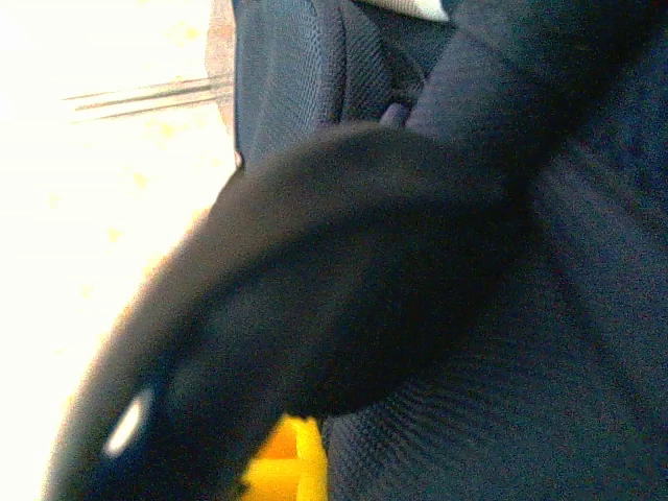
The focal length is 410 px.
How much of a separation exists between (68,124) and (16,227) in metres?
0.167

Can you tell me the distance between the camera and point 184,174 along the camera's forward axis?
67.1 centimetres

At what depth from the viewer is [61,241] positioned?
1.958 feet

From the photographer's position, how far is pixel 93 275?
608mm

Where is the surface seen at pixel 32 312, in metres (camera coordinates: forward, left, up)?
(0.576, 0.435, -0.093)

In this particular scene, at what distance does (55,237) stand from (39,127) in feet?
0.529

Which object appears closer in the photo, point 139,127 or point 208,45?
point 208,45

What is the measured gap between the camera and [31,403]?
565mm

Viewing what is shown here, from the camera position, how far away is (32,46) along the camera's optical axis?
47.2 cm

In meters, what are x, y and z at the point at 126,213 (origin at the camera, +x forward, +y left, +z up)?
(0.633, 0.330, 0.052)

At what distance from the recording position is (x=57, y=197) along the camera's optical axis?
0.600 m

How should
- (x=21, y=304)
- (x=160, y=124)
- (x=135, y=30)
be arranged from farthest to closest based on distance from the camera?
(x=160, y=124) > (x=21, y=304) > (x=135, y=30)

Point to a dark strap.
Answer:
(344,271)

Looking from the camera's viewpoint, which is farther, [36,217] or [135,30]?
[36,217]

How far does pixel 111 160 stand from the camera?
632mm

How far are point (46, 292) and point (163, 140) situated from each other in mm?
288

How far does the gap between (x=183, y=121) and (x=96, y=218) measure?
0.209 m

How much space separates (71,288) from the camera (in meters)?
0.596
